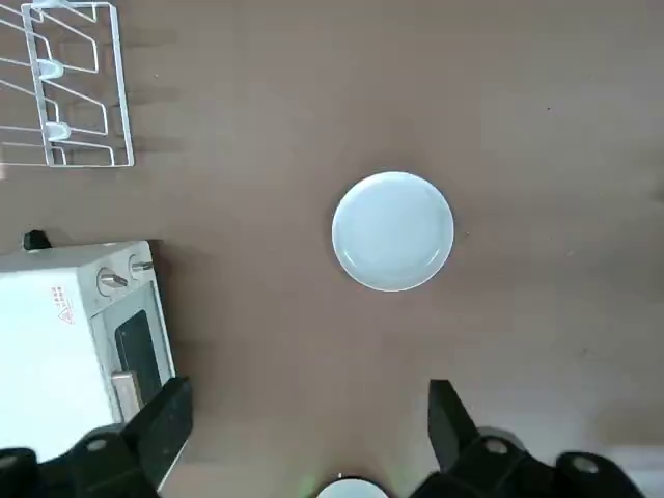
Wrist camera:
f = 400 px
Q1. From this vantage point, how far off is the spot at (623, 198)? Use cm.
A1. About 60.5 cm

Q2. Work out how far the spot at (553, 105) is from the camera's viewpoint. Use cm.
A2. About 58.1 cm

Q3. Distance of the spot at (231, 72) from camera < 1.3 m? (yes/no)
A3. Yes

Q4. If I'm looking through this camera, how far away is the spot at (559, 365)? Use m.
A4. About 0.670 m

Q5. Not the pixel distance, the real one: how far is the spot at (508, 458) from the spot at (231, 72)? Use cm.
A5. About 62.4 cm

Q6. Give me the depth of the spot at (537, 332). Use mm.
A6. About 659 mm

